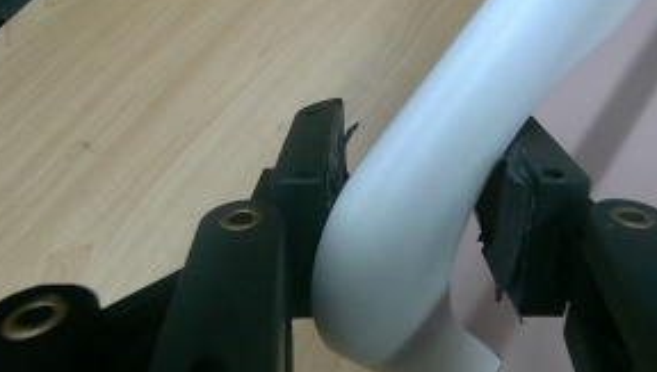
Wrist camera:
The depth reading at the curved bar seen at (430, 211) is 0.090 metres.
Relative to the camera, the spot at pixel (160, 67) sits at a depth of 0.378 metres.
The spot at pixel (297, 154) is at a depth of 0.096 metres.
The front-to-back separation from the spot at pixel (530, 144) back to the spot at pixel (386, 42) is 0.270 metres.
